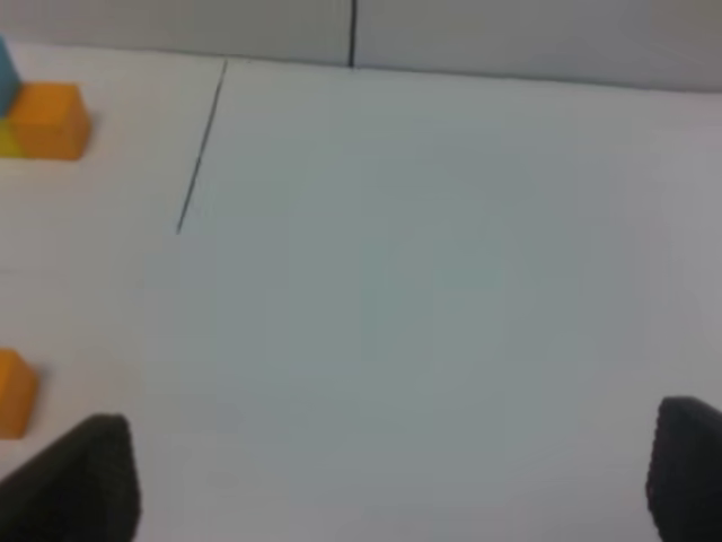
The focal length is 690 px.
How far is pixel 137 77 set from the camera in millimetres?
596

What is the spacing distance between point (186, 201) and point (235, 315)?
109 mm

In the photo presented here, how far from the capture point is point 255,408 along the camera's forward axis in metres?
0.421

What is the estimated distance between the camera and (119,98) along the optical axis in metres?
0.577

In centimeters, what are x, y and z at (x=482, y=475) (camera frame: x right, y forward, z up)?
(6.9, 40.3, -11.9)

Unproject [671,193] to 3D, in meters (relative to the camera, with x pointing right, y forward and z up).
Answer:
(0.244, 0.548, 0.062)

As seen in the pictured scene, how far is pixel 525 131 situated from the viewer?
58.2 centimetres

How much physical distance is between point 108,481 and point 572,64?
23.35 inches

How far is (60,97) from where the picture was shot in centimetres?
52.9

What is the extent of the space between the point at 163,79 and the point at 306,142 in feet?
0.474

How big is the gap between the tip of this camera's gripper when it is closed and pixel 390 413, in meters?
0.309

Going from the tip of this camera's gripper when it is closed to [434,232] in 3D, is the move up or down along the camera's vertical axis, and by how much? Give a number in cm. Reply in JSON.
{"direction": "up", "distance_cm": 6.0}

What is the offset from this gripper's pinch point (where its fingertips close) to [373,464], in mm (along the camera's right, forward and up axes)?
(4, 284, -83)

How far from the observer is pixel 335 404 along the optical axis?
42.4cm

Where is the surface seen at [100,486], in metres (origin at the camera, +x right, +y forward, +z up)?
(-0.040, 0.105, -0.032)

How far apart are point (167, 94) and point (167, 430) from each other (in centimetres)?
30.4

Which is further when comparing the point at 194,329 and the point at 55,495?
the point at 194,329

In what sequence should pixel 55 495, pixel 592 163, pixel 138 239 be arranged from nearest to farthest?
pixel 55 495 < pixel 138 239 < pixel 592 163

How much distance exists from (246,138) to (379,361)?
0.227 metres

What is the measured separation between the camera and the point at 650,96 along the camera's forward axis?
0.620 m

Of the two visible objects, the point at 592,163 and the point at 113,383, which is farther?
the point at 592,163

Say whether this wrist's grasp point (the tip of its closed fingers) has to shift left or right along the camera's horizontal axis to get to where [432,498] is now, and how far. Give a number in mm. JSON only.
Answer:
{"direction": "right", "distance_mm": 37}

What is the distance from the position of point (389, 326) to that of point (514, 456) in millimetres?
114

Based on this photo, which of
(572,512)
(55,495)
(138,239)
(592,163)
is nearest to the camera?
(55,495)

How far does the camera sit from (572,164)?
0.562m

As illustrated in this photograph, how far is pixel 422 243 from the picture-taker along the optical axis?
0.503 meters

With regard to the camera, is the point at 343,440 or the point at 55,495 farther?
the point at 343,440
